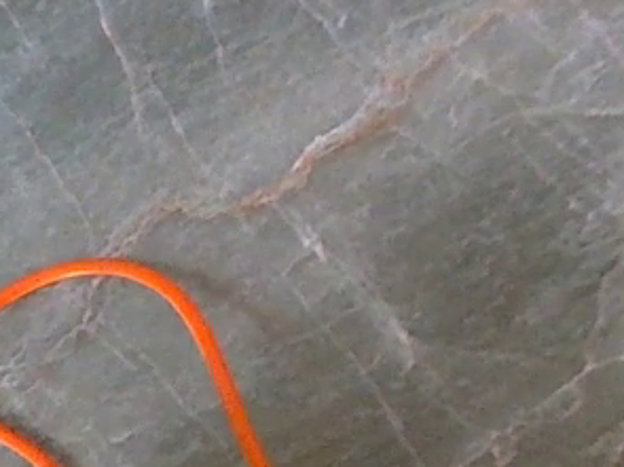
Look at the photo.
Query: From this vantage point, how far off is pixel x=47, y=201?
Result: Roughly 10.2 centimetres from the viewpoint.
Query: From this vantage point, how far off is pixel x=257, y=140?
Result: Roughly 9.7 centimetres from the viewpoint.
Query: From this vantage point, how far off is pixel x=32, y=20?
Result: Roughly 10.2 centimetres from the viewpoint.
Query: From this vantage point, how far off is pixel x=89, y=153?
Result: Roughly 10.1 centimetres from the viewpoint.
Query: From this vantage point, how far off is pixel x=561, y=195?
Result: Roughly 9.0 centimetres from the viewpoint.
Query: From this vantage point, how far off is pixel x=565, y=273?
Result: Roughly 9.0 centimetres from the viewpoint.
